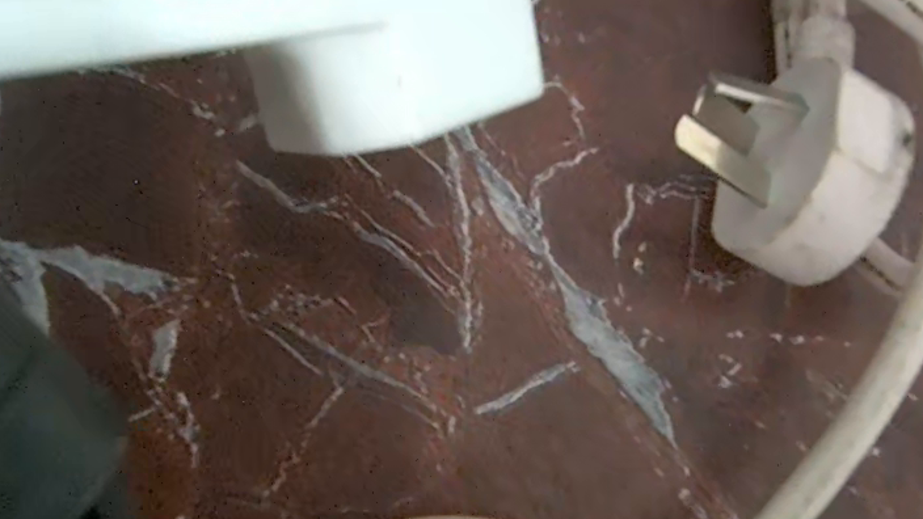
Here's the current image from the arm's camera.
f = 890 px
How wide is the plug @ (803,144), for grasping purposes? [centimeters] 4.4
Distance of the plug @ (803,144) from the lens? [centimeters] 15.1
